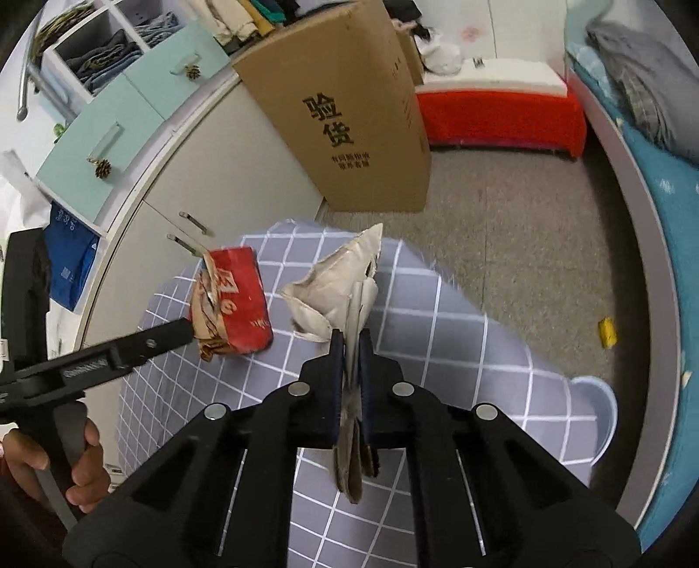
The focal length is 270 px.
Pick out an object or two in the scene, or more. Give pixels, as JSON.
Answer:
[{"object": "crumpled beige printed paper bag", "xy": [345, 289]}, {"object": "small yellow scrap", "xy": [607, 333]}]

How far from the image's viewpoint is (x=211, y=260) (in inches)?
9.56

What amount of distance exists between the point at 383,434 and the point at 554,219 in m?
1.148

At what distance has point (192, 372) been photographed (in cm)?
25.2

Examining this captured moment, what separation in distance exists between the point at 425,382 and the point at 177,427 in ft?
0.926

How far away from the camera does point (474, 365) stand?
16.2cm

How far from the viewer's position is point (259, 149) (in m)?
0.826

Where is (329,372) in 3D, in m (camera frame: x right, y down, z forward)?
(-0.008, 0.036, 0.090)

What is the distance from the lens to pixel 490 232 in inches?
36.82

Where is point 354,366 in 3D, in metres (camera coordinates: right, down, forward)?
(0.001, 0.043, 0.113)

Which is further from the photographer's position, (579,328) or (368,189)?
(368,189)

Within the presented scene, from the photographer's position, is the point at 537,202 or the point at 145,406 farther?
the point at 537,202

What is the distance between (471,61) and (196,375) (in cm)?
146.0

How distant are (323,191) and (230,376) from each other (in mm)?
1019

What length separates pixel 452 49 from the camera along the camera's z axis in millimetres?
809

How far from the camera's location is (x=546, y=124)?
2.607 ft

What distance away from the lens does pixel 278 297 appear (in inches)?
9.90

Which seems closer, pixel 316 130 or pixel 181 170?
pixel 181 170
